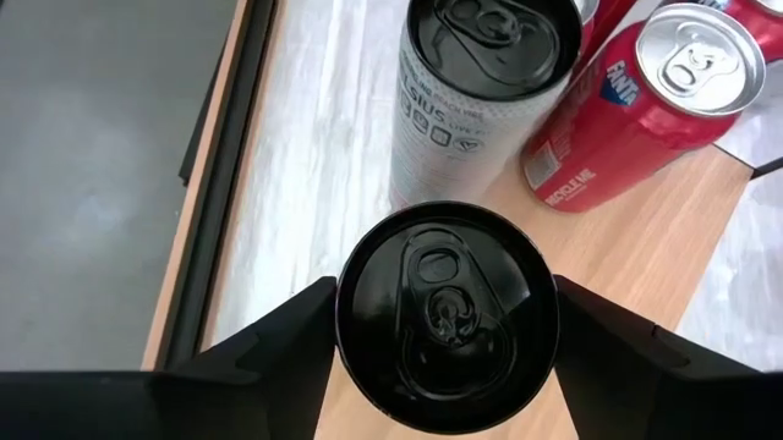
Question: Tell me how wide the red can at (x=642, y=103) is. (Unit: metres)
Answer: 0.059

Question: I'm wondering how far the grey can at (x=483, y=91) is from the dark-topped can at (x=447, y=317). (Unit: metres)
Answer: 0.068

